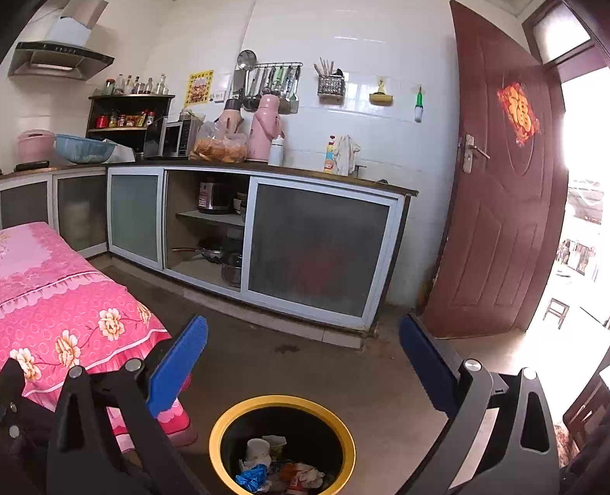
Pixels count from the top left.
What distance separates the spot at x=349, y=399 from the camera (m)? 0.744 m
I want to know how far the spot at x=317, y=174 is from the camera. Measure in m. 0.879 m
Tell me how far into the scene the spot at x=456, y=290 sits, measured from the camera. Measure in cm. 105.8 cm
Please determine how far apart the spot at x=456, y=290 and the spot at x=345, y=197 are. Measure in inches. 31.0 in
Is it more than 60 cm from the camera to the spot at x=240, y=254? yes
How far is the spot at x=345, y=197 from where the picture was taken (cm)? 89.0 cm
